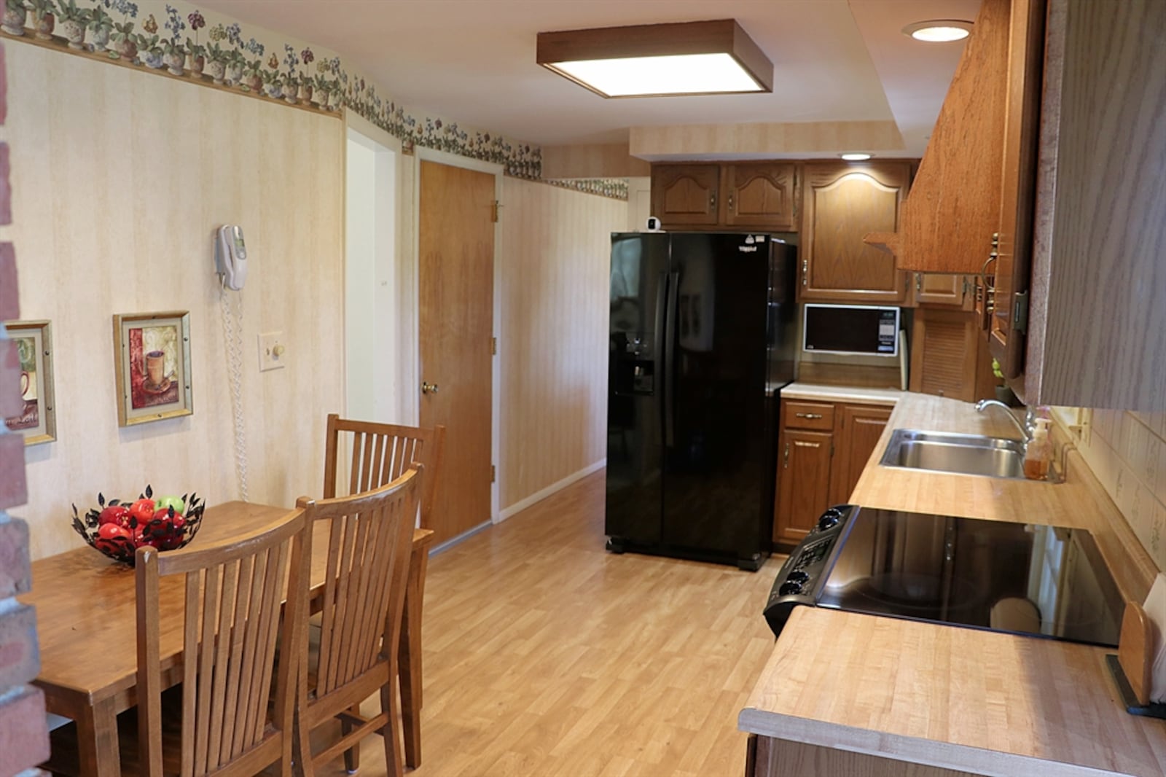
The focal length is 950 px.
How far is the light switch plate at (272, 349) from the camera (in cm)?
320.3
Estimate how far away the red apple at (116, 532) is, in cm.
231.2
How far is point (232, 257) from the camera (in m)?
2.941
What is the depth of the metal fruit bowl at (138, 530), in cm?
235.4
